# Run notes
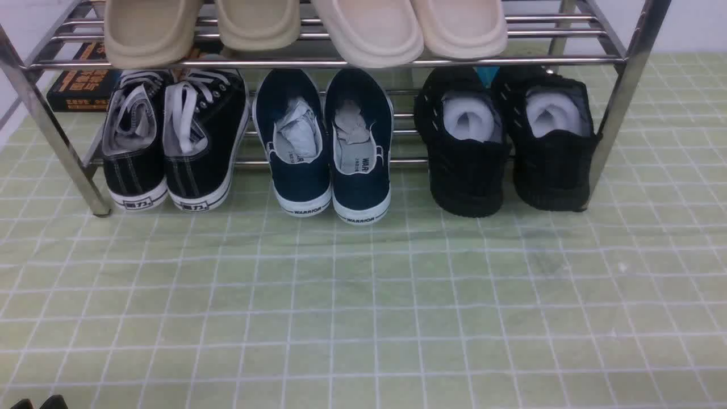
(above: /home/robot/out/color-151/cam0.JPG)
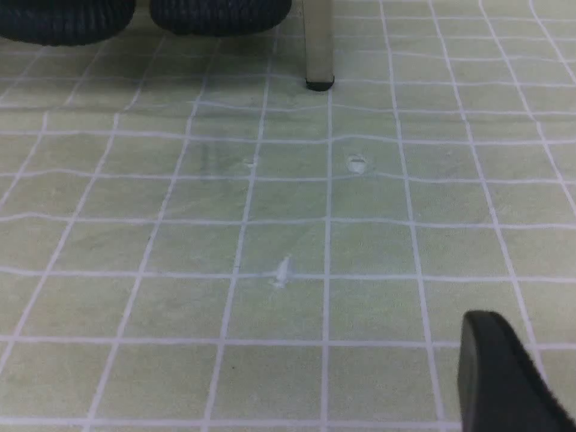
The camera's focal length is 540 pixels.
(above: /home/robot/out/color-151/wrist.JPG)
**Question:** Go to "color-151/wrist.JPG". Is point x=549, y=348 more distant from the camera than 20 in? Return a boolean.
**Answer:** false

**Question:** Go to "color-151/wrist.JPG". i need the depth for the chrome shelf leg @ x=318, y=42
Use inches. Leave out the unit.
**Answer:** 15.5

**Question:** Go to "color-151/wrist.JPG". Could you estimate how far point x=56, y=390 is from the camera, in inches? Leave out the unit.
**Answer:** 9.5

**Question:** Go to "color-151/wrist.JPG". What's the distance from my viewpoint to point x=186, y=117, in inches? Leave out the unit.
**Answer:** 15.4

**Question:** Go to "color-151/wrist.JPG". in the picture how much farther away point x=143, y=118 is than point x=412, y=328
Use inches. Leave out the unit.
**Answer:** 5.3

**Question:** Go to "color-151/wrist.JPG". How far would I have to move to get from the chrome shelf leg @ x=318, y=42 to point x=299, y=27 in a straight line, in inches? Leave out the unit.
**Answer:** 4.1

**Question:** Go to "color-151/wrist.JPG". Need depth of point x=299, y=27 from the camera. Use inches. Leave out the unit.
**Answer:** 19.3

